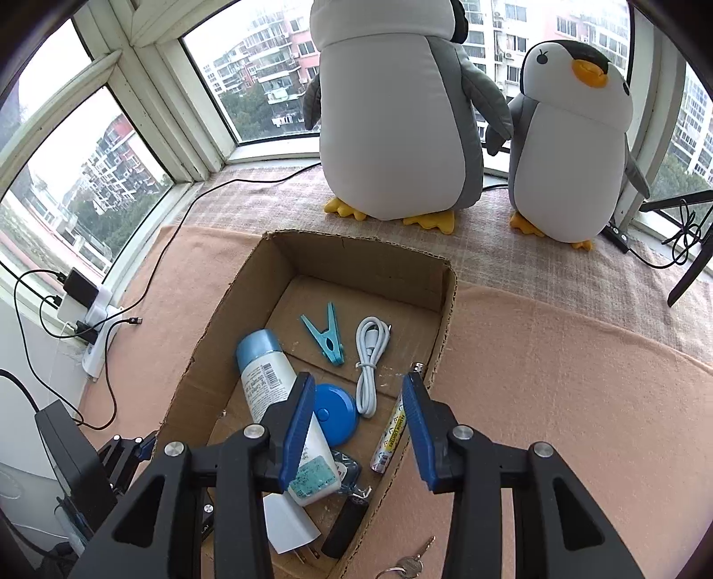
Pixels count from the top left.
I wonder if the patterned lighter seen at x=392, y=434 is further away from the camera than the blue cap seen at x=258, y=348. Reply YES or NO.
NO
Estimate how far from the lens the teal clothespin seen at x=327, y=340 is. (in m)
The depth is 0.222 meters.
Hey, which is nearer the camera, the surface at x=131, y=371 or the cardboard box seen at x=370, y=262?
Pretty sure it's the cardboard box seen at x=370, y=262.
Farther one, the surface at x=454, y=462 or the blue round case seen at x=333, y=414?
The blue round case seen at x=333, y=414 is more distant.
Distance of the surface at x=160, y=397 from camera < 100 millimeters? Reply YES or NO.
NO
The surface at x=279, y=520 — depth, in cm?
Approximately 14.6 centimeters.
